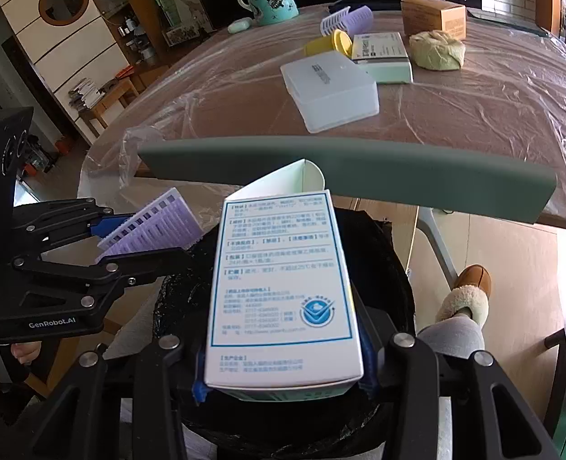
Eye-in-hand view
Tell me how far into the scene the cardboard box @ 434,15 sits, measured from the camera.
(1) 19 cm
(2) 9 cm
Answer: 1
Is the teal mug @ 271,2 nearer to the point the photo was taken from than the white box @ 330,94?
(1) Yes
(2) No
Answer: 2
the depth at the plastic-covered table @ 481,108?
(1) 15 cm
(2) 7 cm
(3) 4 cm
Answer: 1
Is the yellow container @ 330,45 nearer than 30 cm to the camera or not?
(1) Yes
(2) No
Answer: 1
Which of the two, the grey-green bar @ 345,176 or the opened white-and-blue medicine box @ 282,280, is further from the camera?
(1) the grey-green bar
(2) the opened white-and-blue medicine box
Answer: 1
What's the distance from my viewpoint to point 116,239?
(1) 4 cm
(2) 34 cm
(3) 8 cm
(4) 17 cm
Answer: 4
